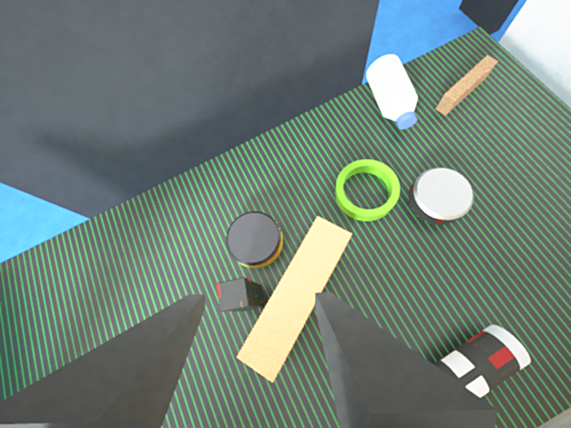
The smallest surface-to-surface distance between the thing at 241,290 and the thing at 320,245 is 1.6 centimetres.
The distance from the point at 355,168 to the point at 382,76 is 16.6 centimetres.
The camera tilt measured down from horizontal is 71°.
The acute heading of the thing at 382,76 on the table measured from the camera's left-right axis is 77°.
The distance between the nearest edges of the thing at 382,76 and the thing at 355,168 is 7.3 centimetres.
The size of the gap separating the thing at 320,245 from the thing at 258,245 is 3.7 centimetres.
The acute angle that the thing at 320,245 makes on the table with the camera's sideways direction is 59°.
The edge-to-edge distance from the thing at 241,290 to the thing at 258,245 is 2.6 centimetres.
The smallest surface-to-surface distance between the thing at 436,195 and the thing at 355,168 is 1.8 centimetres.
